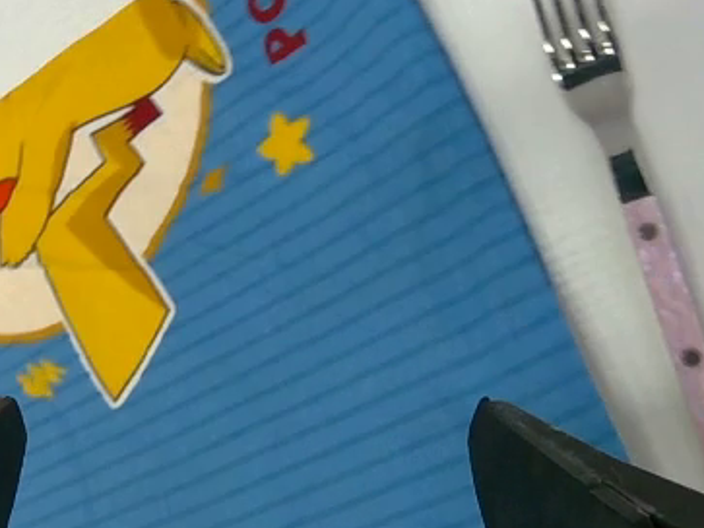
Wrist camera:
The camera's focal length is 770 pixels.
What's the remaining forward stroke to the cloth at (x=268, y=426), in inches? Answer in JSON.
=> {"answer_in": 3.9}
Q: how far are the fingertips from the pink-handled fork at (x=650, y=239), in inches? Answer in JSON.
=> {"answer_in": 7.6}
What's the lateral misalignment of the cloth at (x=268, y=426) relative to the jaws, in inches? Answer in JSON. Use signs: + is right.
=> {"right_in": 0.4}
